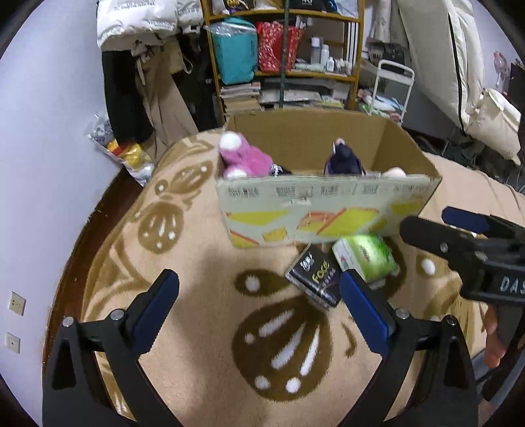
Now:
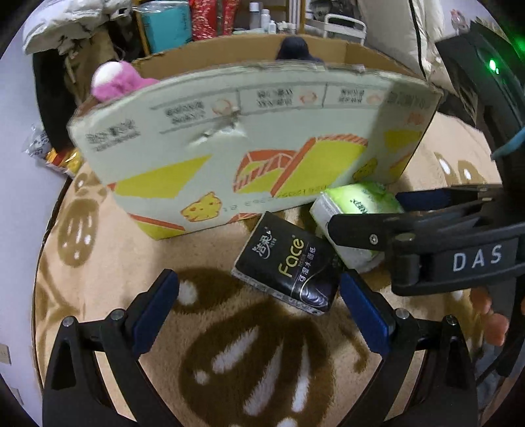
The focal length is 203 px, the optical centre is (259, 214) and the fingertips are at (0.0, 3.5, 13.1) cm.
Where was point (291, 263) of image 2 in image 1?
[320, 275]
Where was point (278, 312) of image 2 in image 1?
[306, 303]
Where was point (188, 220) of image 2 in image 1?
[264, 240]
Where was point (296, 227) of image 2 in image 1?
[326, 255]
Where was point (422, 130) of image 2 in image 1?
[422, 202]
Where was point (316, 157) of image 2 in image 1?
[346, 217]
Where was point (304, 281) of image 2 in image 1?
[325, 287]
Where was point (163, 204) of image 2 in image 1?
[254, 228]
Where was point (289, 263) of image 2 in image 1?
[318, 275]
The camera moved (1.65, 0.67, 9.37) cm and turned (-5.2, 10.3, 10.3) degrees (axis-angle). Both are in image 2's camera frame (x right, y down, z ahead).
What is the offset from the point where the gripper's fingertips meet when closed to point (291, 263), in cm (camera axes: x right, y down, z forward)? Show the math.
In image 1: (320, 275)
Lens distortion: too large to triangulate
Depth ≈ 11.5 cm
Right of the camera ≈ 1.9 cm
Down from the camera ≈ 2.9 cm
Offset = (right, down, depth) − fingertips = (1.9, 2.9, 11.5) − (0.0, 3.5, 13.1) = (1.9, -0.6, -1.6) cm
Between the fingers? maybe
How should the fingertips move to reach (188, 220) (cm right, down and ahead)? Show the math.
In image 1: (264, 240)
Lens distortion: too large to triangulate
Depth ≈ 13.3 cm
Right of the camera ≈ -4.9 cm
Down from the camera ≈ 0.4 cm
Offset = (right, down, depth) − fingertips = (-4.9, 0.4, 13.3) − (0.0, 3.5, 13.1) = (-4.9, -3.1, 0.2) cm
Between the fingers? no
